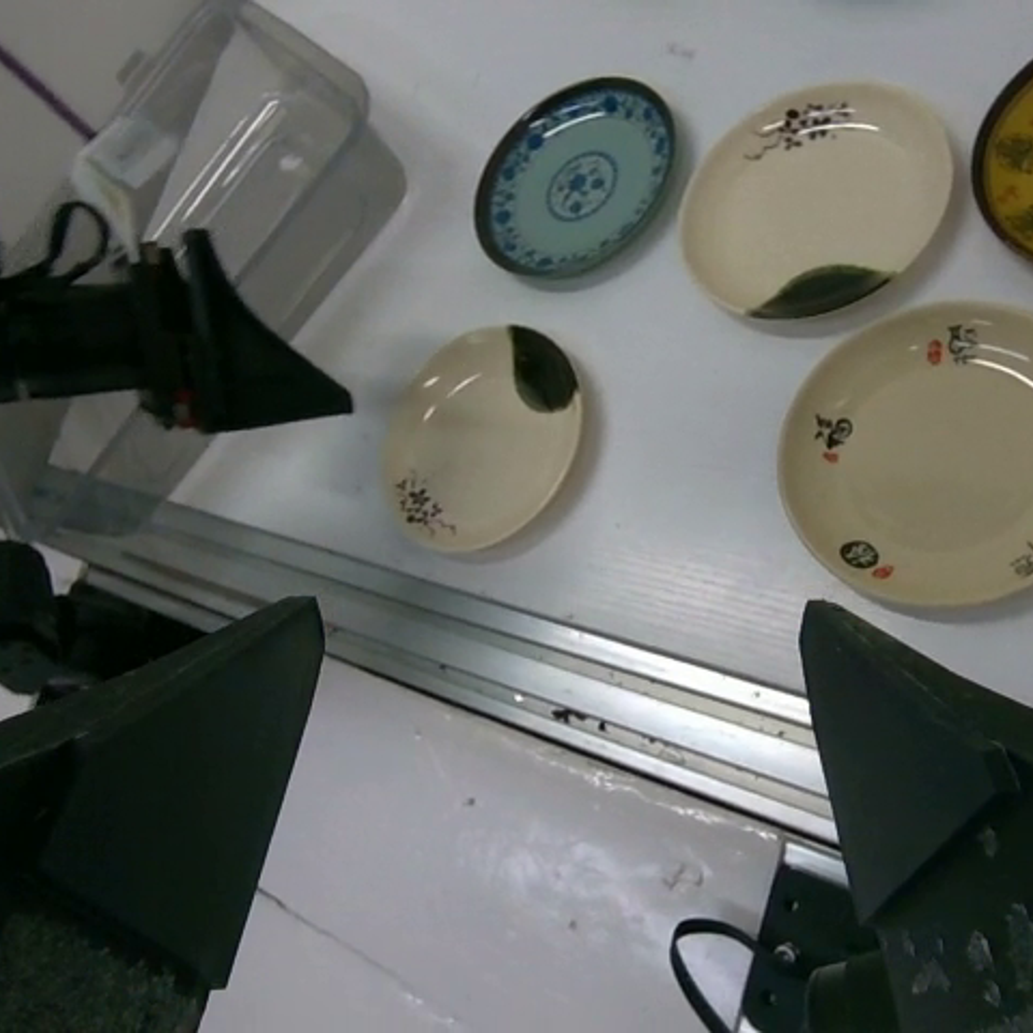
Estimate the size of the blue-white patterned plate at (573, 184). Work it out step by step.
Actual span ~ 15.0 cm
Edges: (494, 262), (658, 97)
Apparent span = sqrt((658 - 494)**2 + (262 - 97)**2) = 233 px
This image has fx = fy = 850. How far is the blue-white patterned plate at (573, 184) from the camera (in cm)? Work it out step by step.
Distance = focal length * actual span / apparent span = 850 * 15.0 / 233 = 54.7 cm
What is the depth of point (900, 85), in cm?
47.6
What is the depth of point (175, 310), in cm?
43.2
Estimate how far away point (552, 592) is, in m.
0.488
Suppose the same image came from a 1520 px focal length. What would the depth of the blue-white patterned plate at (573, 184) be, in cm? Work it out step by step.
Distance = focal length * actual span / apparent span = 1520 * 15.0 / 233 = 97.9 cm
